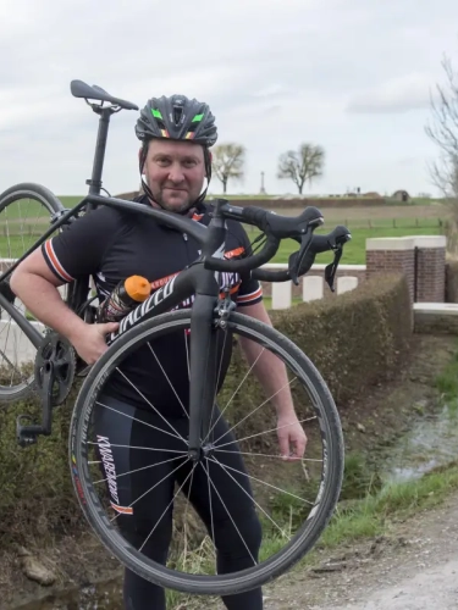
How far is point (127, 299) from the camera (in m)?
2.553
